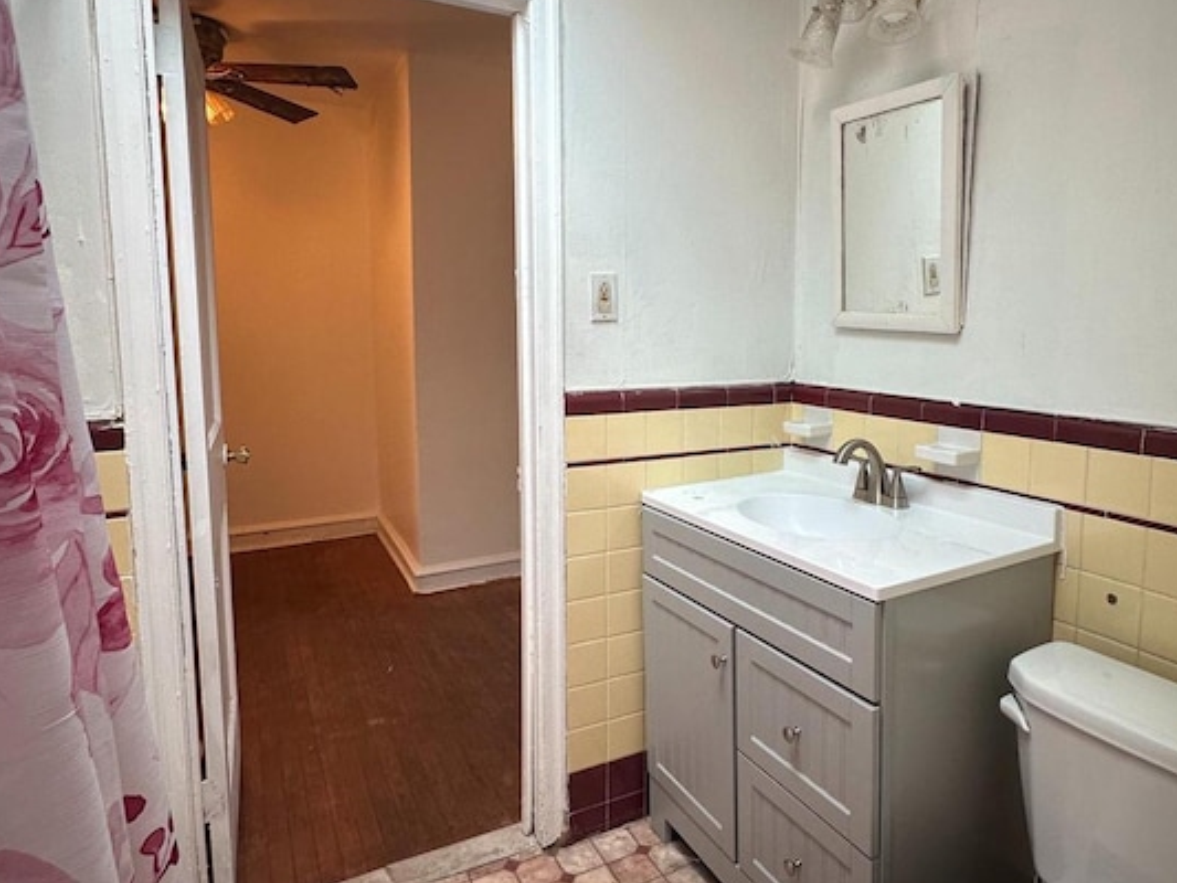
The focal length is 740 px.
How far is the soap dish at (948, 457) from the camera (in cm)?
157.3
